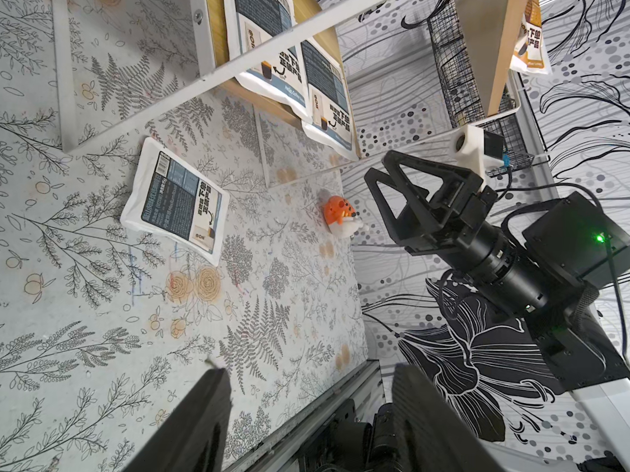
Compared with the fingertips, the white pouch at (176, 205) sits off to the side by 5 inches left.
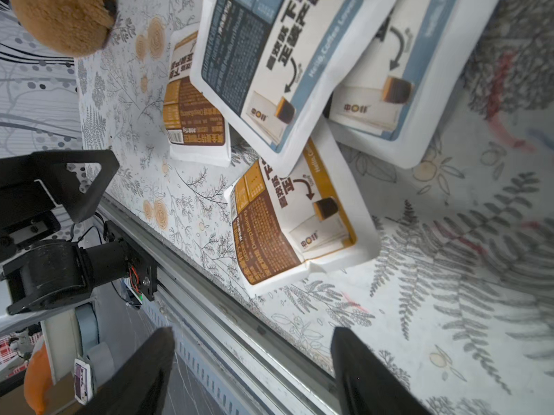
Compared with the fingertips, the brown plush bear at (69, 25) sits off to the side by 10 inches left.
